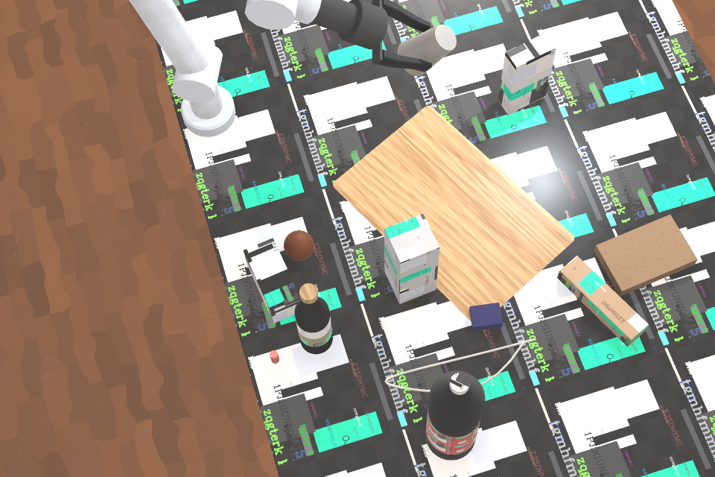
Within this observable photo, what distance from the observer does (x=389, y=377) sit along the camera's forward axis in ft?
7.031

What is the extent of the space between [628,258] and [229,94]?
0.834 m

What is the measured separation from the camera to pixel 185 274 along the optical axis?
10.054 ft

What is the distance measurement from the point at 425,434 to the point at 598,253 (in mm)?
471

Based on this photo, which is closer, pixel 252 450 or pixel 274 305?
pixel 274 305

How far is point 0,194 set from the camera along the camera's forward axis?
10.409 ft

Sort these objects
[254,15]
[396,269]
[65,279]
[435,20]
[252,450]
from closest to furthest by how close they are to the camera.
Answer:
1. [254,15]
2. [396,269]
3. [435,20]
4. [252,450]
5. [65,279]

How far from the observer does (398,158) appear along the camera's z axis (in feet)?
7.639

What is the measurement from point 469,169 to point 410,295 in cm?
29.7

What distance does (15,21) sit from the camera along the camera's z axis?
11.150 feet

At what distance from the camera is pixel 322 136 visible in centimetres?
235.3

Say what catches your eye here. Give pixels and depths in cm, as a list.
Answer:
- box (645, 255): 220.3 cm
- bottle (313, 320): 202.9 cm

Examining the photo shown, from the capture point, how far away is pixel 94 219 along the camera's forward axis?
3136mm

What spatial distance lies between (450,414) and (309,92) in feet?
2.679

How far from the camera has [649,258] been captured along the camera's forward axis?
2200mm

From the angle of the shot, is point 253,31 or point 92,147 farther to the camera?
point 92,147

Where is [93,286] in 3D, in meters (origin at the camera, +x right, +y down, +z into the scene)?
(-0.676, 0.123, 3.057)

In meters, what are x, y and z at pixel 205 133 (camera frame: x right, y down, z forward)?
(-0.297, -0.206, 2.341)
